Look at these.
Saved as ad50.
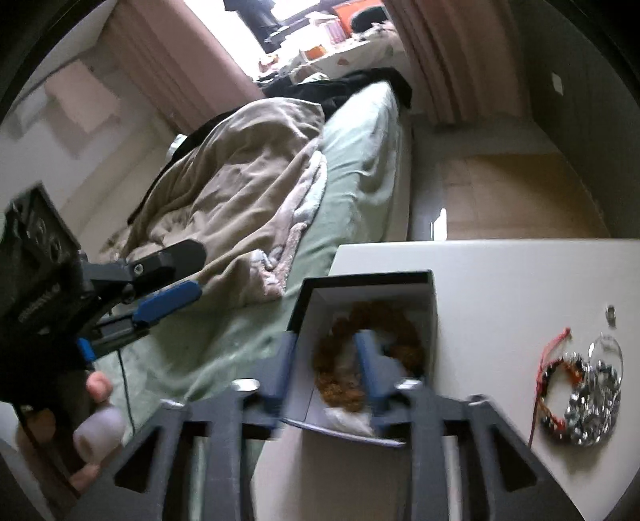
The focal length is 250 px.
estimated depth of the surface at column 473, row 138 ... 98.2 cm
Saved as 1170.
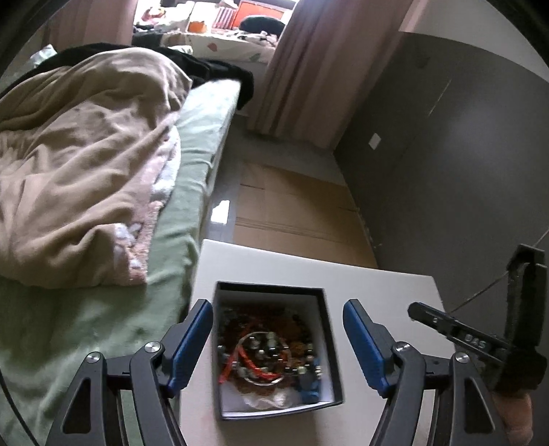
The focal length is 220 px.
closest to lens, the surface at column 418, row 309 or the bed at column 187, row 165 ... the surface at column 418, row 309
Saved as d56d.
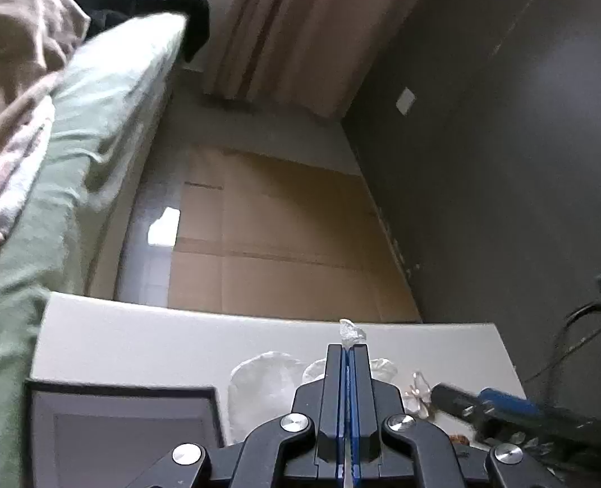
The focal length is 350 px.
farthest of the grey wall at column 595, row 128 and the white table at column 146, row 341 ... the grey wall
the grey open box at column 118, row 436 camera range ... 15.7 cm
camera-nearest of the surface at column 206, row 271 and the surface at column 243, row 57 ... the surface at column 206, row 271
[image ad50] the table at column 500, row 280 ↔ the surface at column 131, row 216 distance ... 103.9 cm
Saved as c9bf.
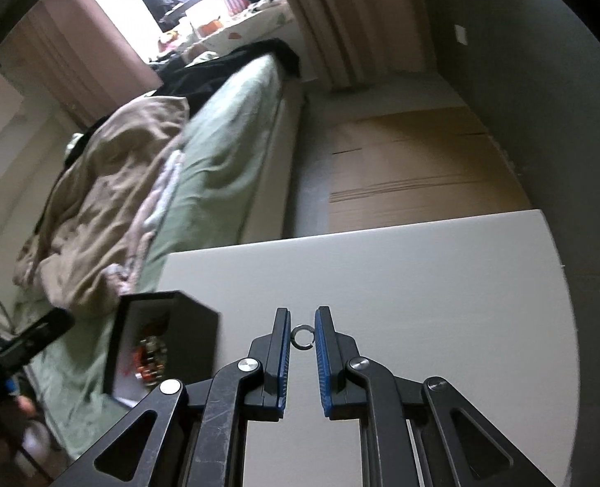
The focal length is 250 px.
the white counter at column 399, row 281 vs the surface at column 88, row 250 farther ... the surface at column 88, row 250
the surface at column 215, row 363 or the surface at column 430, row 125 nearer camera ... the surface at column 215, row 363
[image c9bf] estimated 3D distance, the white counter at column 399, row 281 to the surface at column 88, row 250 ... 48.2 cm
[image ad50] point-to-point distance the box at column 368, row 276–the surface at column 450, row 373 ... 10.0 cm
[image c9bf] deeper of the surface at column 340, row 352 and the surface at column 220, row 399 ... the surface at column 340, row 352
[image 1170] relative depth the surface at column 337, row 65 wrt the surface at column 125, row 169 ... 85.8 cm
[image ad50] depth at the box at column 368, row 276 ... 18.2 cm
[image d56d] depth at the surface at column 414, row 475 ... 6.1 cm
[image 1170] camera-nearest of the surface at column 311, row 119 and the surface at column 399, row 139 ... the surface at column 399, row 139
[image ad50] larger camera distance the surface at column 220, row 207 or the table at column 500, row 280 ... the surface at column 220, row 207
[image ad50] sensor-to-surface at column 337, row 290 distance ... 20.0 cm
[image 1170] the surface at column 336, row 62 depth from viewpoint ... 111.5 cm
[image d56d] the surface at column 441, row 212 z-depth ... 93.7 cm
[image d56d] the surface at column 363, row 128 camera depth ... 144.5 cm
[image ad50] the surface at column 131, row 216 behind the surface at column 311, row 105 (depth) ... 16.3 cm
